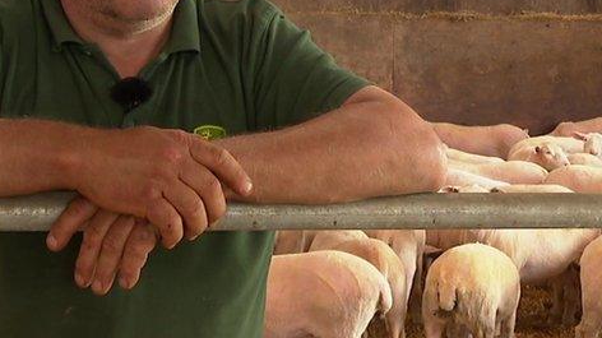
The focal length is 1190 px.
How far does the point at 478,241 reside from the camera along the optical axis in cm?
679

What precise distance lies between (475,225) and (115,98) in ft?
2.39

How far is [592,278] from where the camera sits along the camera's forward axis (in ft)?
20.6

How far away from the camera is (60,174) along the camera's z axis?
1.73 metres

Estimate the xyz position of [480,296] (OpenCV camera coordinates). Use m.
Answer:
(0.83, 0.59, 5.70)

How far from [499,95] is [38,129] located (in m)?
9.31

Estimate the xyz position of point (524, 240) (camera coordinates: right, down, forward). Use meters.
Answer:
(1.22, 0.39, 6.70)

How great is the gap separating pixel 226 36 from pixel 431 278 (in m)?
3.75

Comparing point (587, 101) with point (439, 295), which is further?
point (587, 101)

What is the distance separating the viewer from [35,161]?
173 centimetres

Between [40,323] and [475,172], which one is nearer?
[40,323]

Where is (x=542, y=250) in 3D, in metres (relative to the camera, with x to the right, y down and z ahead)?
(1.32, 0.44, 6.74)

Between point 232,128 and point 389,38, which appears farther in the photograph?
point 389,38

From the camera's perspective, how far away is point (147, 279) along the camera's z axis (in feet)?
6.87

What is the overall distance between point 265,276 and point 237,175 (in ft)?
1.91

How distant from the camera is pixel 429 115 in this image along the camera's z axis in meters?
10.8

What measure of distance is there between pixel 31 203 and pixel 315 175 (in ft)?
1.41

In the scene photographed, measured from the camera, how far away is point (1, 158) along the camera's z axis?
1.72 metres

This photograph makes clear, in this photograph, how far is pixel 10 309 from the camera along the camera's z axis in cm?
209

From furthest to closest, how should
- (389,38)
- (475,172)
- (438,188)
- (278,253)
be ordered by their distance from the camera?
(389,38), (475,172), (278,253), (438,188)

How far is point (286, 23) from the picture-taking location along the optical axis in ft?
7.72

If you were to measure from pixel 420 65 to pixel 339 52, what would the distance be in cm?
74

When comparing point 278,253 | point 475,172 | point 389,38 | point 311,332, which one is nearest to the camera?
point 311,332
